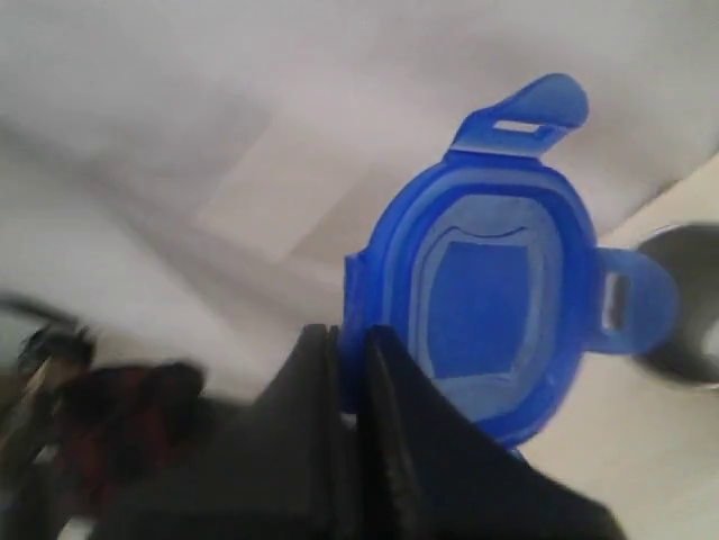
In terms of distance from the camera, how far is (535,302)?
6.78 inches

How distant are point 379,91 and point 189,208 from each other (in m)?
0.136

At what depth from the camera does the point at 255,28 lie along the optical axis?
291 millimetres

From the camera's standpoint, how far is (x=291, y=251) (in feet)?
1.284

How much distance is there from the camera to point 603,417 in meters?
0.402

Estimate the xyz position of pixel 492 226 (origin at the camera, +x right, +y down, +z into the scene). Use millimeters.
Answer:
(40, -5, 162)

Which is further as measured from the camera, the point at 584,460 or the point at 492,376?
the point at 584,460

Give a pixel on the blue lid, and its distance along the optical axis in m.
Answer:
(494, 282), 0.166 m

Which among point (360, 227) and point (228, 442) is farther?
point (360, 227)

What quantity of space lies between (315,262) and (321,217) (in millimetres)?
43

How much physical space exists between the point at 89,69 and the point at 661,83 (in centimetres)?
35.5

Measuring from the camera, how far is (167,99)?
0.300m

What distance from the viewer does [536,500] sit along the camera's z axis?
0.200 feet

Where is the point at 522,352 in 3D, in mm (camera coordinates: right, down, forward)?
(51, 33, 172)

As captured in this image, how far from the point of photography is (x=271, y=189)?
0.349 m

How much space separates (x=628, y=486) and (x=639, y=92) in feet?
0.868

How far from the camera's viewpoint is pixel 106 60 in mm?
281

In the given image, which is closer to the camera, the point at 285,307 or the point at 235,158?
the point at 235,158
